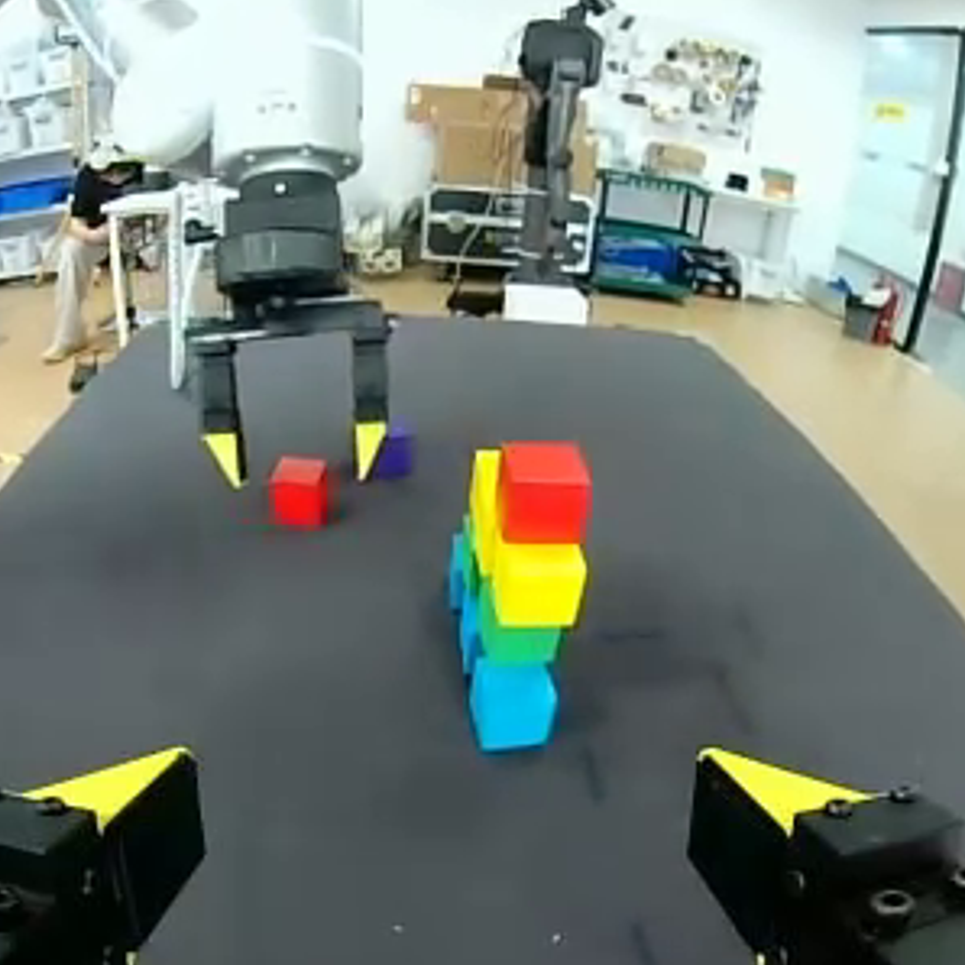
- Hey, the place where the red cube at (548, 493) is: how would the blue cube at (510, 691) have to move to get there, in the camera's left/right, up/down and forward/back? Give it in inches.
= right 0.5, then up 3.2, then back 1.0
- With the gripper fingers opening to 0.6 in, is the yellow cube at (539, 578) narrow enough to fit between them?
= nope
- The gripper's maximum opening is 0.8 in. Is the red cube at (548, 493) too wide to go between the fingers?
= yep
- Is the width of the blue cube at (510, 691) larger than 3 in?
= nope
